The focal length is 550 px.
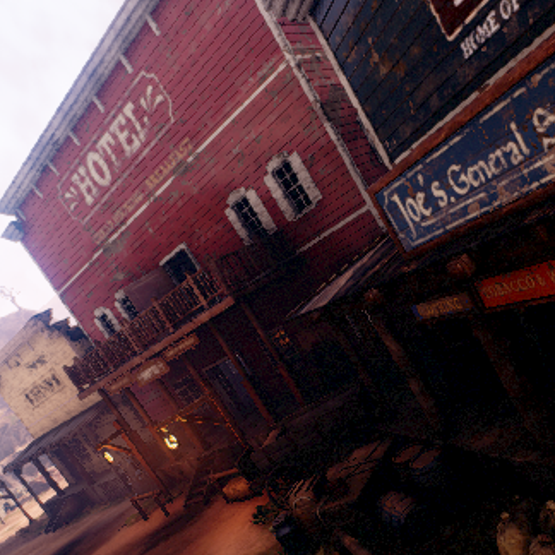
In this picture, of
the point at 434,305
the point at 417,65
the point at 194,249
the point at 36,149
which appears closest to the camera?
the point at 434,305

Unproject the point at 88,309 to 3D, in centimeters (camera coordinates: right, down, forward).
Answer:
(-770, 157, 2504)

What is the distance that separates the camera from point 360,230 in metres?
15.3

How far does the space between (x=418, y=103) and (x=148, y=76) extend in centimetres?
1208

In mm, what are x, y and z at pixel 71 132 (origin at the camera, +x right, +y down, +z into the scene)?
(-6628, -4588, 21152)

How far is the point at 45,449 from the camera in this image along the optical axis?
2794 centimetres

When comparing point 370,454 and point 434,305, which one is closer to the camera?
point 434,305

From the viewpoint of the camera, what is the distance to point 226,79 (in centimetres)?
1640

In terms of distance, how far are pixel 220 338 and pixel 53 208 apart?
10.9 meters

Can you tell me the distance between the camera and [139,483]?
22.6m

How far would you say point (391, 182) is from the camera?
571cm

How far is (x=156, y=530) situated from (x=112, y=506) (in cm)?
927

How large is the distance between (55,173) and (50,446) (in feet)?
42.3

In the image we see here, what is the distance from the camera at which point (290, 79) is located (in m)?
15.1

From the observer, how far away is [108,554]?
1750 cm

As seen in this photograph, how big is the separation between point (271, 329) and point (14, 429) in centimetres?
5761

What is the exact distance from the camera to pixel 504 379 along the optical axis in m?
5.76

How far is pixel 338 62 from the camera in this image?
30.3ft

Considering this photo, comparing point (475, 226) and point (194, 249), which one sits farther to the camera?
point (194, 249)

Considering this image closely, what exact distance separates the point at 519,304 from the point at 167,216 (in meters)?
16.3

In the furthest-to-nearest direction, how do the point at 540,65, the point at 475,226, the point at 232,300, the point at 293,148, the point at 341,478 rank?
the point at 293,148 → the point at 232,300 → the point at 341,478 → the point at 475,226 → the point at 540,65

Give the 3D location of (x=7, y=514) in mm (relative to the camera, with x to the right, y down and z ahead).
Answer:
(-22010, 19991, 47649)

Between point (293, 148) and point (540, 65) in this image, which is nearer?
point (540, 65)
